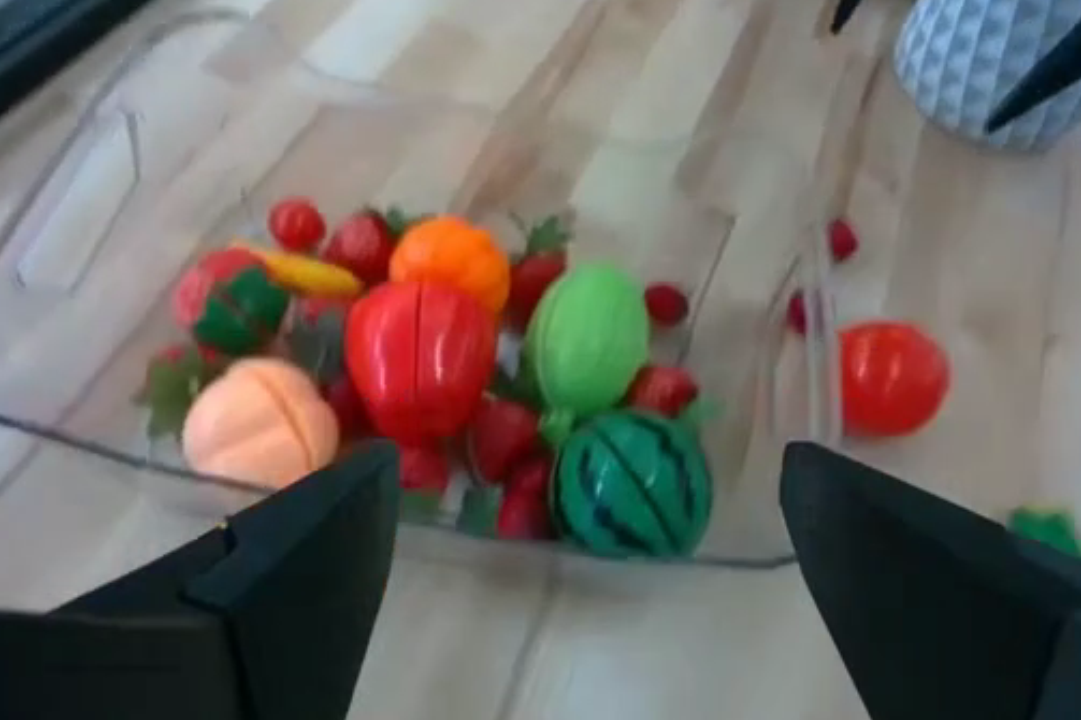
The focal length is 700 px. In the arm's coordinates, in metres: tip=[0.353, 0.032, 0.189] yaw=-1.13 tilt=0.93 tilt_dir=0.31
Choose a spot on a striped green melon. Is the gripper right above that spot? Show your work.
Striped green melon: pixel (632, 473)
Spot straight below the gripper: (479, 660)
Gap right in the image ≈ 0.044 m
Gap up in the image ≈ 0.050 m
Image right, in the arm's axes = (cos(yaw), sin(yaw)) = (cos(-1.13), sin(-1.13)) = (0.427, -0.904)
Image up, in the arm's axes = (-sin(yaw), cos(yaw)) = (0.904, 0.427)
Move = gap right × image right + gap up × image up = 0.044 × (0.427, -0.904) + 0.050 × (0.904, 0.427) = (0.064, -0.018) m
Target = tip + move = (0.353, 0.032) + (0.064, -0.018) = (0.417, 0.014) m
Length of the move = √(0.064² + (-0.018)²) = 0.066 m
Lined up (within 0.02 m)? 0.066 ≥ 0.02, so no
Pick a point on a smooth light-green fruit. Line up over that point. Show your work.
Smooth light-green fruit: pixel (589, 327)
Spot straight below the gripper: (479, 660)
Gap right in the image ≈ 0.035 m
Gap up in the image ≈ 0.116 m
Image right, in the arm's axes = (cos(yaw), sin(yaw)) = (cos(-1.13), sin(-1.13)) = (0.427, -0.904)
Image up, in the arm's axes = (-sin(yaw), cos(yaw)) = (0.904, 0.427)
Move = gap right × image right + gap up × image up = 0.035 × (0.427, -0.904) + 0.116 × (0.904, 0.427) = (0.120, 0.018) m
Target = tip + move = (0.353, 0.032) + (0.120, 0.018) = (0.473, 0.050) m
Length of the move = √(0.120² + 0.018²) = 0.121 m
Lined up already (within 0.02 m)? 0.121 ≥ 0.02, so no
